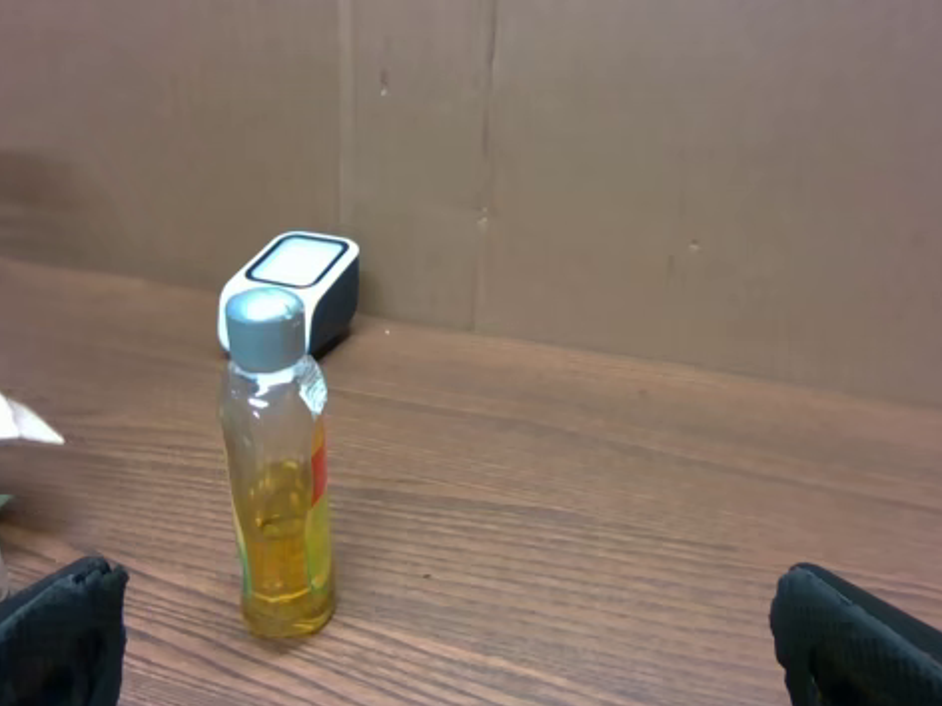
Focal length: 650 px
How far is the bottle from me, looking through this camera? Give it in centimeters. 25.9 cm
What's the depth of the silver cap in this frame? Give it in centimeters. 25.3 cm
For a 2 cm opening, is the bottle narrow enough? no
